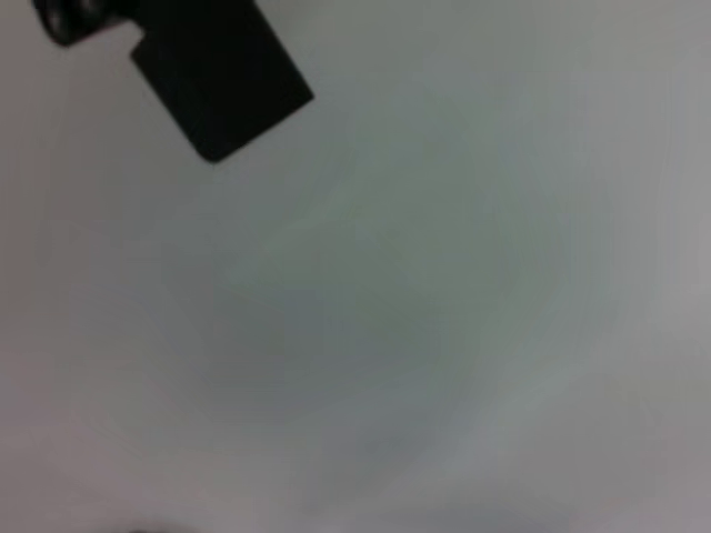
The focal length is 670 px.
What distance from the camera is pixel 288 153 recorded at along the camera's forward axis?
0.690 feet

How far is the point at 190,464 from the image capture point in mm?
222

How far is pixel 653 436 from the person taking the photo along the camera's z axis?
193 millimetres

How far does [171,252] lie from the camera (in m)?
0.220

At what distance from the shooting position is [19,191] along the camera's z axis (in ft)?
0.754

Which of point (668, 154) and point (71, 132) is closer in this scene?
point (668, 154)

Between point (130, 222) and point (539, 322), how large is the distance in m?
0.133

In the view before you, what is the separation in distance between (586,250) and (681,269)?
0.026 meters

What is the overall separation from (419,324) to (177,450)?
0.296 feet

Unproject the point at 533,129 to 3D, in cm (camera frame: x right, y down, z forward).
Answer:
(5.3, -4.1, 19.5)

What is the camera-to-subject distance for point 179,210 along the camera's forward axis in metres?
0.219

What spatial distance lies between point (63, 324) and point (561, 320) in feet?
0.526

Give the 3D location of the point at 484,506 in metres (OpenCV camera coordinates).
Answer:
(0.041, 0.070, 0.203)

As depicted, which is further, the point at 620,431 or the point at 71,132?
the point at 71,132

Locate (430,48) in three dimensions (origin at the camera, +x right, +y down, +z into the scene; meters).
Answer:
(0.024, -0.066, 0.200)

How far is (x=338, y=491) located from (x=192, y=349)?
65mm

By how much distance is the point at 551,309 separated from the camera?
0.197 meters

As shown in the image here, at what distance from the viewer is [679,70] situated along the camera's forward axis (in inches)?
7.36

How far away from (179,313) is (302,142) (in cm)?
6.8

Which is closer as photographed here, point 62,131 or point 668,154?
point 668,154

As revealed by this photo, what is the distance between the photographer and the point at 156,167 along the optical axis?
21.9 centimetres
